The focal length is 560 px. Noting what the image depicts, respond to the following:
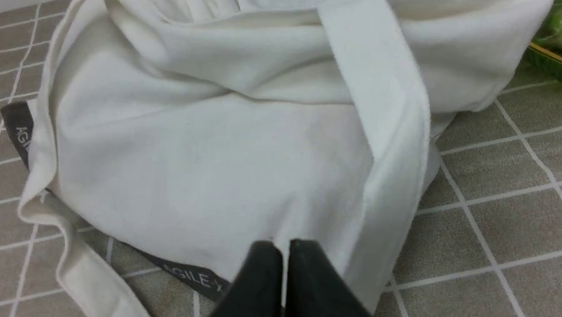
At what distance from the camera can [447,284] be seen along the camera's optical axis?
0.27 m

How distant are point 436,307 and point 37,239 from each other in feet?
0.77

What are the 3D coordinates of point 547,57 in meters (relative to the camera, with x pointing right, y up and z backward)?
(0.161, 0.061, -0.344)

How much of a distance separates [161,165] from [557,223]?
0.20 meters

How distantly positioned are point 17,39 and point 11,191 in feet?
0.70

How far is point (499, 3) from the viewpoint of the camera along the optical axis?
229 mm

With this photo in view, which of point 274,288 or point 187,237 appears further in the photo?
point 187,237

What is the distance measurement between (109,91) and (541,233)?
8.54 inches

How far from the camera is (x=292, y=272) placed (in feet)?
0.34

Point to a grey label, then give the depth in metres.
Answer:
(189, 277), 0.278 metres

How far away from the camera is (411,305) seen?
0.27 m

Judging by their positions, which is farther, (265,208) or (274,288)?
(265,208)

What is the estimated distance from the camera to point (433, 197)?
310 millimetres

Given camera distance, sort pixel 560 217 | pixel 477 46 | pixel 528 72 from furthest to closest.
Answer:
1. pixel 528 72
2. pixel 560 217
3. pixel 477 46

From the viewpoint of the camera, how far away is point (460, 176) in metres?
0.32

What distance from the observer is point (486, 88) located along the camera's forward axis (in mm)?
253

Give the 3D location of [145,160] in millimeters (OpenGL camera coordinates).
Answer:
(-60, -1, -251)

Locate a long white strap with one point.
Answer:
(382,117)

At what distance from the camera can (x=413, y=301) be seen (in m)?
0.27
